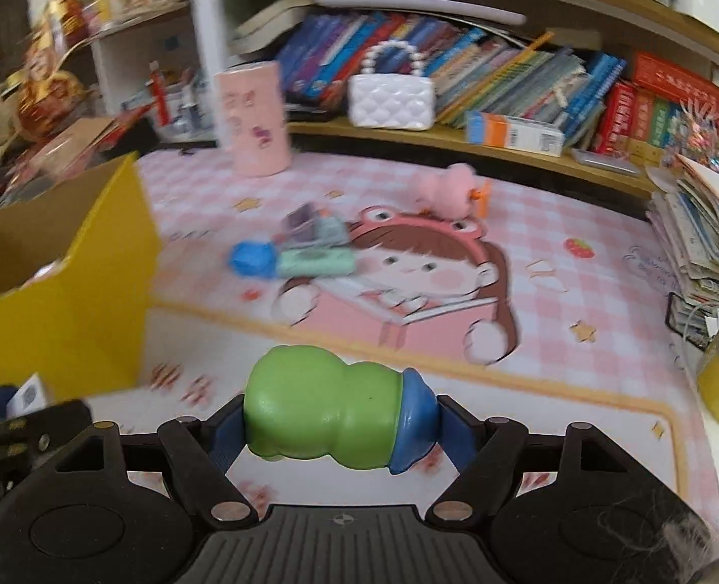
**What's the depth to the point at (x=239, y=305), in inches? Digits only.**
12.7

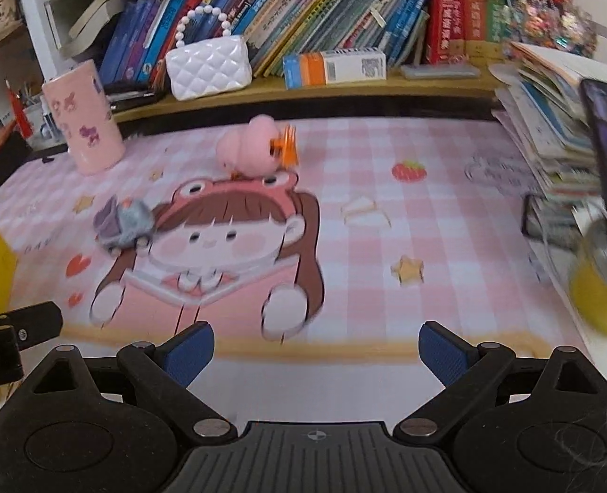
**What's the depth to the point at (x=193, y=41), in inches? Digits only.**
18.6

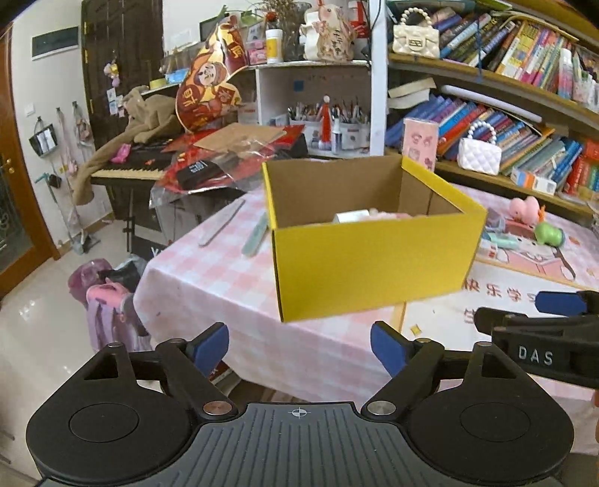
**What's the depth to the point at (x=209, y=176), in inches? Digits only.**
24.7

